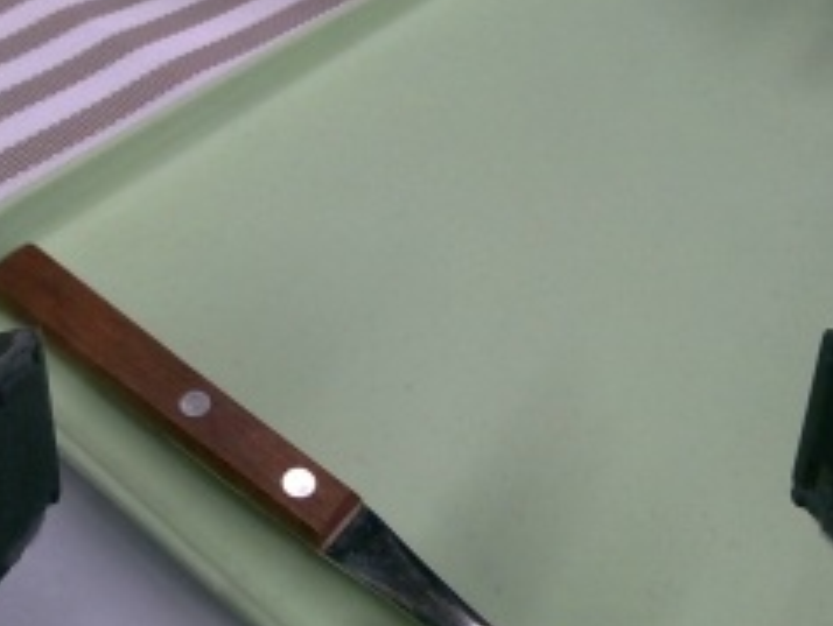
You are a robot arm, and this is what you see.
Can I get the width of the brown wooden handle @ x=215, y=428? Answer: 1.3 cm
Quick one: depth of the brown wooden handle @ x=215, y=428? Answer: 15.6 cm
